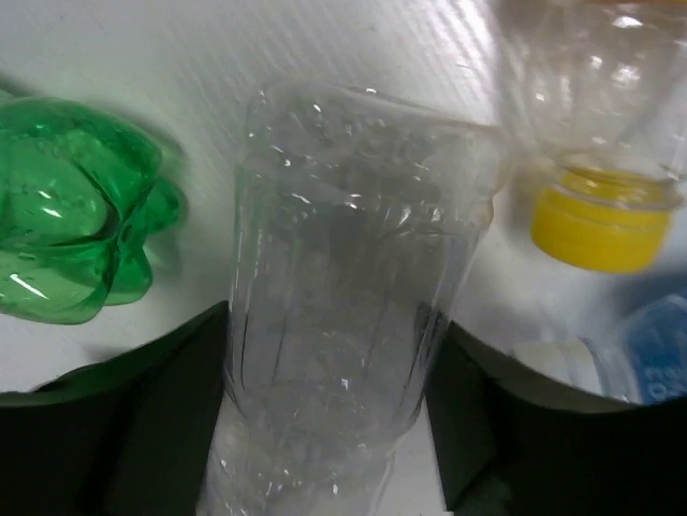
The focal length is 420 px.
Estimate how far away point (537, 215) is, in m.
0.11
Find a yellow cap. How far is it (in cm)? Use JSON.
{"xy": [601, 226], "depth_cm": 10.4}
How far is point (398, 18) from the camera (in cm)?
11.7
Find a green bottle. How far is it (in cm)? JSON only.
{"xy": [64, 237], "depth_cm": 10.2}
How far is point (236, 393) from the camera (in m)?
0.17
